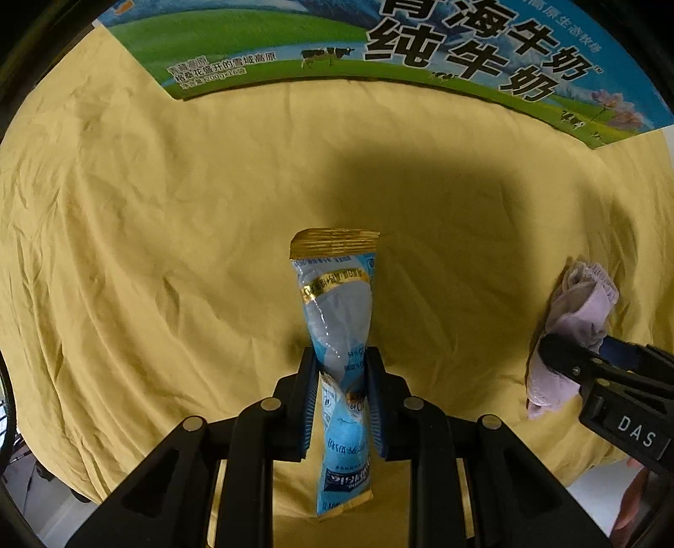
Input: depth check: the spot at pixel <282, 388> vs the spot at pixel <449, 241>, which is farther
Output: the spot at pixel <449, 241>
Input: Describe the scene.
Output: A wrinkled yellow cloth covers the surface, with a colourful box showing cows and Chinese text at the top. Black gripper jaws reach in from the bottom and close on a shiny wrapped item. At the right, another black gripper marked DAS is at a crumpled pale purple cloth item.
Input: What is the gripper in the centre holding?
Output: A blue and white packet with gold ends.
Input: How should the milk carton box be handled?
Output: Keep it level and avoid crushing it.
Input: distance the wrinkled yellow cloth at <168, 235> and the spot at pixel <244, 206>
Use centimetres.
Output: about 5.0 centimeters
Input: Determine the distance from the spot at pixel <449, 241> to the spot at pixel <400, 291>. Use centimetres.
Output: about 3.3 centimeters
